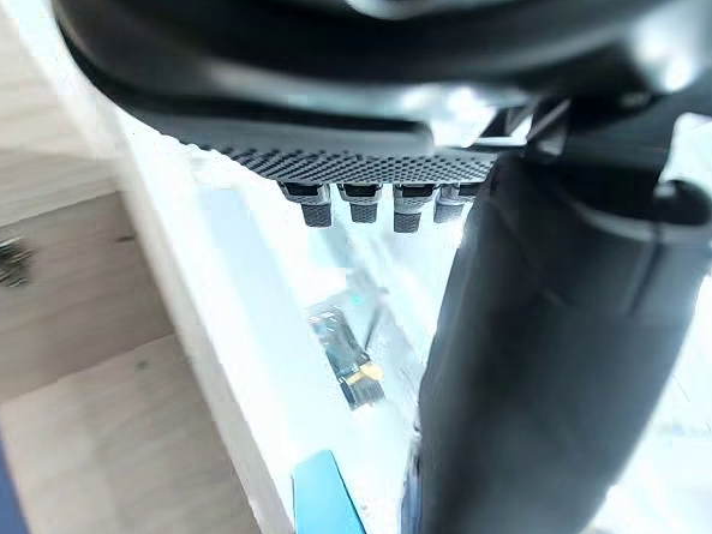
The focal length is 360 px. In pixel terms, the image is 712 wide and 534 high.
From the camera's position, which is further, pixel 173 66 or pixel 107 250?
pixel 107 250

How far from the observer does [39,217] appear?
265 millimetres

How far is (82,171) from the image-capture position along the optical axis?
0.831ft

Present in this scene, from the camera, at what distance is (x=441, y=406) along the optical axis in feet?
0.21

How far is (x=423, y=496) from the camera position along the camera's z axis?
0.227ft

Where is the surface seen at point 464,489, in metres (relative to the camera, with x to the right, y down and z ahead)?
(0.019, 0.039, 0.061)

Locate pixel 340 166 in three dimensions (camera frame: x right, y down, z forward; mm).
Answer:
(-3, -22, 79)

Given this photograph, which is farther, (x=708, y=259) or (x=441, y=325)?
(x=441, y=325)

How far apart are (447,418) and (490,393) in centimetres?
1.1

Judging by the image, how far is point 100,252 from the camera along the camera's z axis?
320 mm

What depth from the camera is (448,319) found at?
0.06 metres

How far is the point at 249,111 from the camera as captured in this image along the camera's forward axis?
52 mm

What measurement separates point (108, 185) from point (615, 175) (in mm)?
311

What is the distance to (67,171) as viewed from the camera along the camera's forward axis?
9.79 inches

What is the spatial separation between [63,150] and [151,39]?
0.825 ft

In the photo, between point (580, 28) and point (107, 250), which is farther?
point (107, 250)

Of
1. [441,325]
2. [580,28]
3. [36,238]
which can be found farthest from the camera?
[36,238]

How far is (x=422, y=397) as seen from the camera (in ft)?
0.23

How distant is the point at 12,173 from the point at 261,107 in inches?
10.57

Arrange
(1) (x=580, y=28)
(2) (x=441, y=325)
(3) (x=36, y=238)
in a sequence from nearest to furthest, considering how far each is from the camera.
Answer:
1. (1) (x=580, y=28)
2. (2) (x=441, y=325)
3. (3) (x=36, y=238)

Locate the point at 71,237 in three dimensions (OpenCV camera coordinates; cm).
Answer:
(-21.8, -2.2, 29.2)
